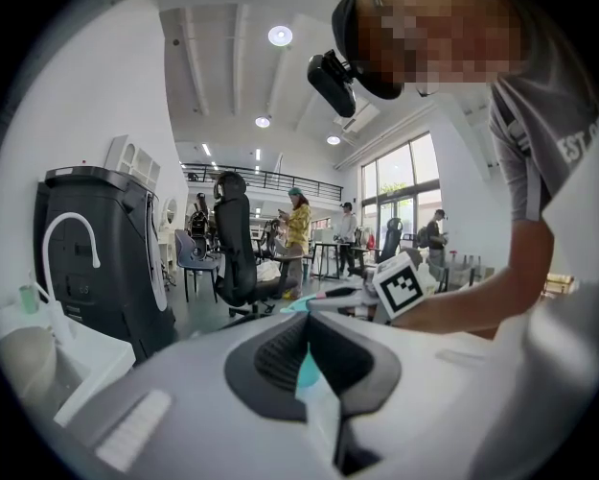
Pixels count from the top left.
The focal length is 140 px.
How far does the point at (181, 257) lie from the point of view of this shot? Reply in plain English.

From the viewpoint of this photo, the point at (181, 257) is 1.34 meters away.

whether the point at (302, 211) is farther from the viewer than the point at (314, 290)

No

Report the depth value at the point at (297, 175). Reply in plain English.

The picture puts the point at (297, 175) at a depth of 6.31 meters.

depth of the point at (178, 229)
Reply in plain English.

In this image, the depth of the point at (178, 229) is roughly 1.40 meters.

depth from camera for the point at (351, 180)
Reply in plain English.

The depth of the point at (351, 180) is 6.32 meters.

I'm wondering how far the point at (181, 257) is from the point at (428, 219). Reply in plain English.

The distance from the point at (428, 219) to the point at (181, 257) is 5.60 meters.

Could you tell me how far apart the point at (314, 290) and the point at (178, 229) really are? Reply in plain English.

The Euclidean distance from the point at (314, 290) to the point at (178, 229) measures 2.09 meters.

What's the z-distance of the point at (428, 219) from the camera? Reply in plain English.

Measured from the camera, the point at (428, 219) is 3.40 meters away.

